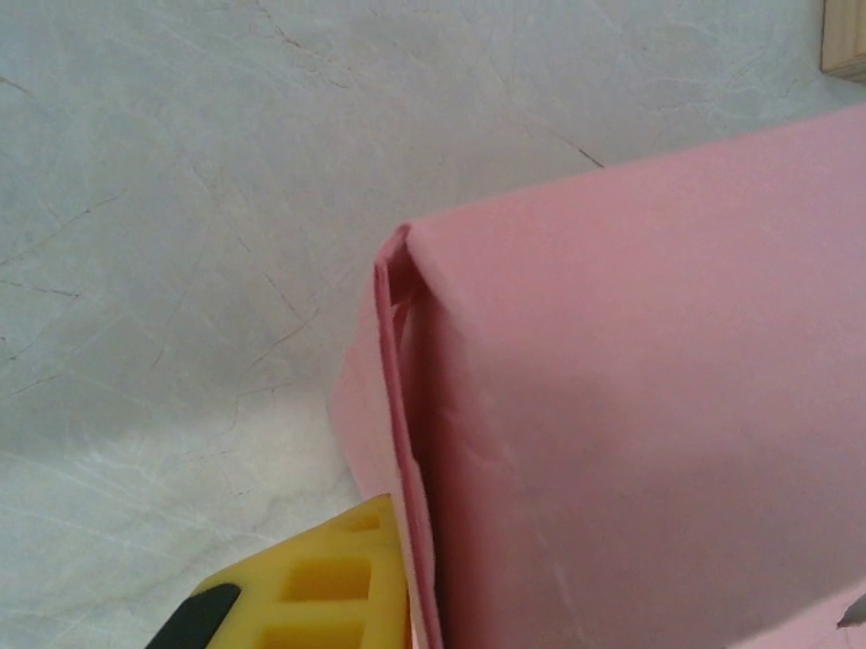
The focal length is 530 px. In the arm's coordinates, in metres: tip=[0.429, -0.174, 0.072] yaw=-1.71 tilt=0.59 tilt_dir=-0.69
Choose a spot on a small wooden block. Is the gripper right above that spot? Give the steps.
Small wooden block: at (843, 54)
Where the gripper would land: (368, 470)
Offset right in the image: about 0.167 m
Offset up in the image: about 0.133 m
Image right, in the arm's axes = (cos(yaw), sin(yaw)) = (cos(-1.71), sin(-1.71)) = (-0.139, -0.990)
Image up, in the arm's axes = (-sin(yaw), cos(yaw)) = (0.990, -0.139)
Move = offset right * image right + offset up * image up = 0.167 * (-0.139, -0.990) + 0.133 * (0.990, -0.139) = (0.108, -0.184) m
Target = tip + move = (0.429, -0.174) + (0.108, -0.184) = (0.537, -0.358) m
Distance to move = sqrt(0.108^2 + (-0.184)^2) = 0.213 m
Lined up (within 0.02 m)? 0.213 >= 0.02, so no
